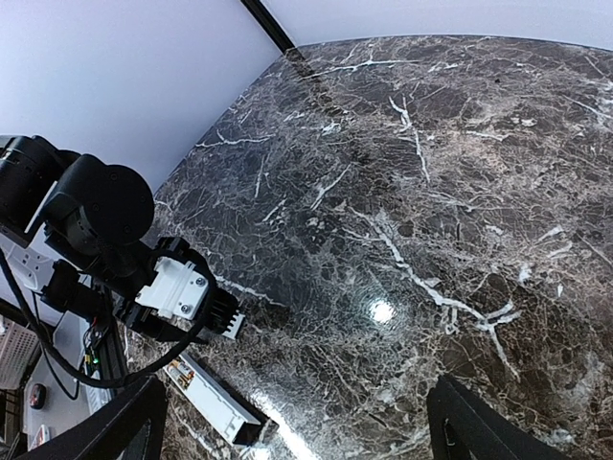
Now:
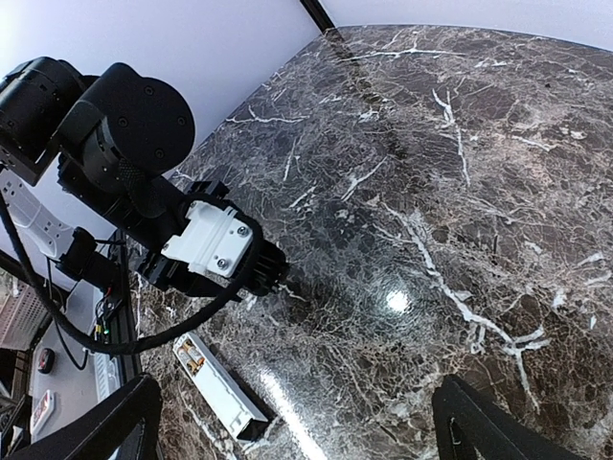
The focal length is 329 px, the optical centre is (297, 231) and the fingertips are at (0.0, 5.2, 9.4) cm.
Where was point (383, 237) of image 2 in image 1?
[352, 238]
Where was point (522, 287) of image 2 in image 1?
[487, 267]
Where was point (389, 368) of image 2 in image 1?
[370, 358]
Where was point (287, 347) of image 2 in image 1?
[272, 351]
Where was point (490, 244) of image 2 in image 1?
[454, 232]
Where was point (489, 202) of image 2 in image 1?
[449, 194]
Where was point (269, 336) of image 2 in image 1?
[254, 344]
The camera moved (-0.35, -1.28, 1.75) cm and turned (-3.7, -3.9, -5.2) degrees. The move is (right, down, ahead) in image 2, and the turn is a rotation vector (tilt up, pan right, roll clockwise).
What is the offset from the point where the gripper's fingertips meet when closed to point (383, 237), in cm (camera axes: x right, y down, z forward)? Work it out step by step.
Match in image 1: (352, 238)
Lens distortion: small
Corrected for the turn = (352, 238) rotated by (3.7, 3.9, 5.2) degrees = (375, 223)
Parallax in y = 223 - 237 = -14 px
Pixels from centre = 223 - 231 = -8 px
Depth = (focal length * move down - pixels from centre * move ahead) / parallax = (329 * (-1.28) - (-8) * 1.75) / (-14) = (-421.12 - (-14)) / (-14) = -407.12 / (-14) = 29.1 cm
Right of the camera ~ 7.8 cm
Down from the camera ~ 0.6 cm
From the fingertips = (right, down, depth) - fingertips = (7.8, 0.6, 29.1) - (0.0, 5.2, 9.4) = (7.8, -4.6, 19.7) cm
Is that point where the fingertips would close? no
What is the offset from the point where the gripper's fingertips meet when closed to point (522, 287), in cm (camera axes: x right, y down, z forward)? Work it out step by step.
Match in image 1: (487, 267)
Lens distortion: too large to triangulate
Depth ~ 19.8 cm
Right of the camera ~ 16.3 cm
Down from the camera ~ 4.1 cm
From the fingertips = (right, down, depth) - fingertips = (16.3, 4.1, 19.8) - (0.0, 5.2, 9.4) = (16.3, -1.1, 10.4) cm
Is that point where the fingertips would close? no
